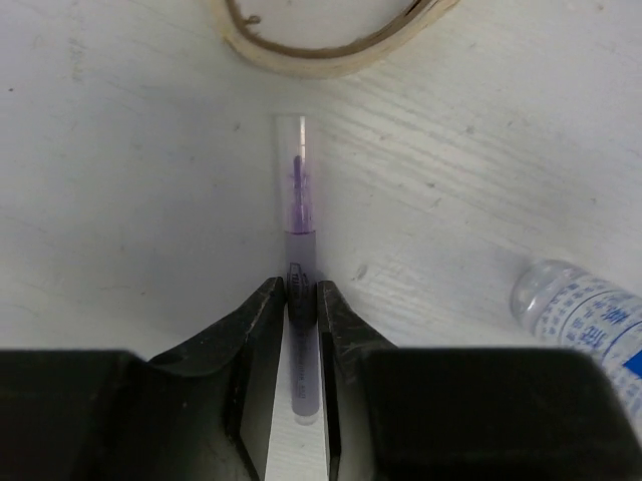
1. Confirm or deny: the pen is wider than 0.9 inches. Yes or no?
No
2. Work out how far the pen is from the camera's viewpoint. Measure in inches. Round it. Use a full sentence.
The picture puts the pen at a depth of 5 inches.
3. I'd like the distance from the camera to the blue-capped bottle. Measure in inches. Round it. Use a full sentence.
The camera is separated from the blue-capped bottle by 5 inches.
